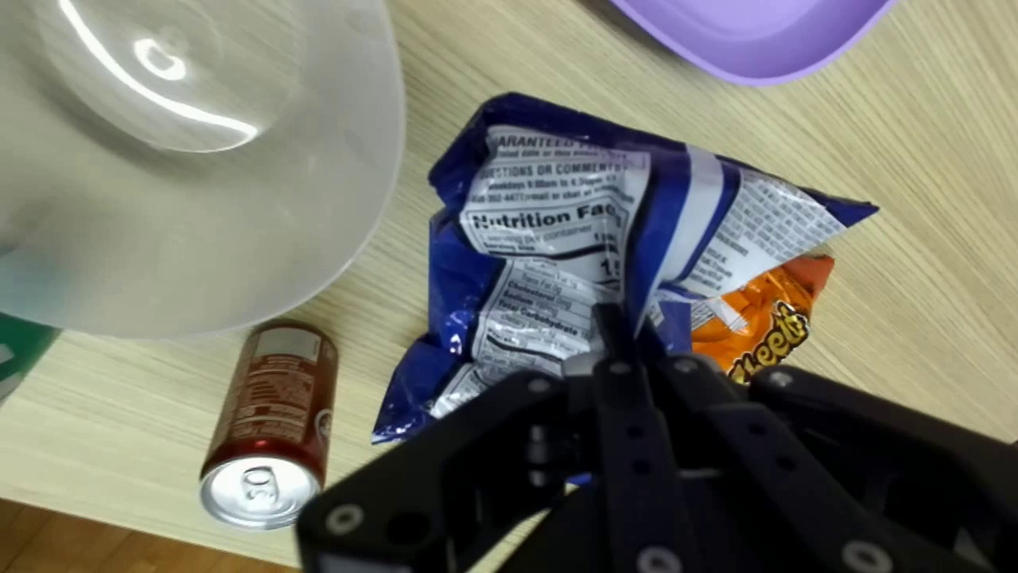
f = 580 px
How long would a straight line from the orange bag seen at column 751, row 325 to the blue-and-white foil snack bag seen at column 599, row 213 be?
23.7 centimeters

quick check: the soda can seen at column 263, row 468 or the blue-and-white foil snack bag seen at column 599, row 213 closer to cam?
the blue-and-white foil snack bag

How far away does the purple plate seen at column 761, row 42 sit from the point where this was shot?
30.0 centimeters

Quick check: width of the soda can seen at column 263, row 468?
5.5 centimeters

